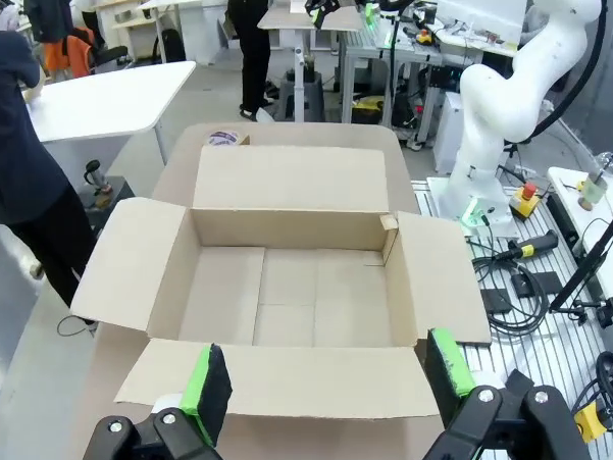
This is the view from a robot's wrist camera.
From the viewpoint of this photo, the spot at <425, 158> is 253 cm away.
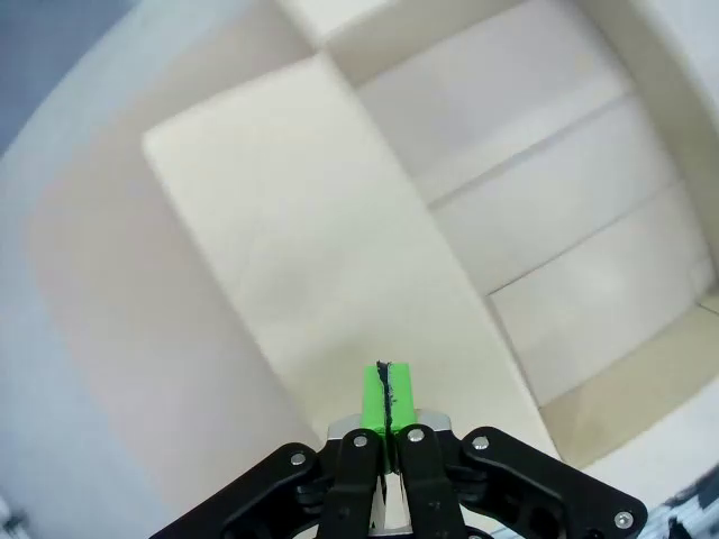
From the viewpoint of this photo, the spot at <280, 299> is 21 cm away.
